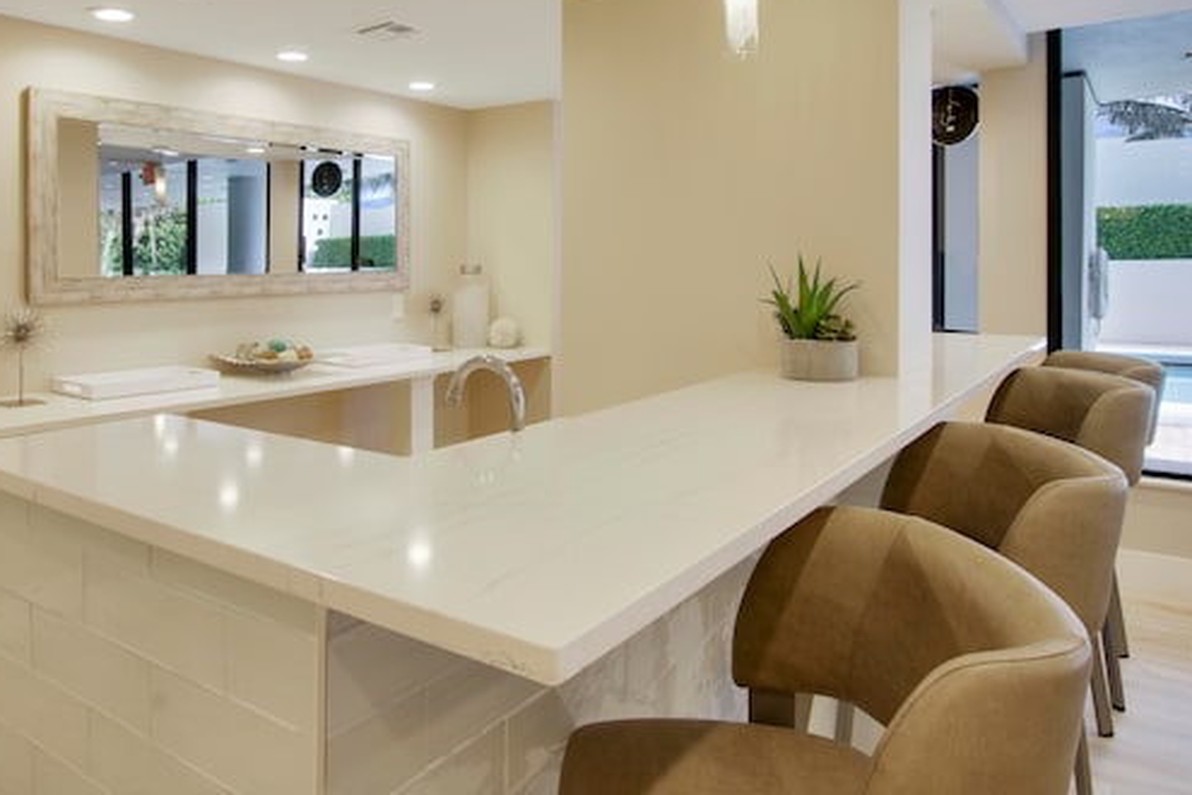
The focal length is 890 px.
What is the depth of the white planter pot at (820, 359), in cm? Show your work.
Edge pixels: (782, 359), (859, 360)
Actual size ≈ 18.1 cm
Apparent size = √((859 - 782)² + (360 - 359)²) = 77 px
Distance = focal length × actual size / apparent size = 890 × 18.1 / 77 = 209.2 cm
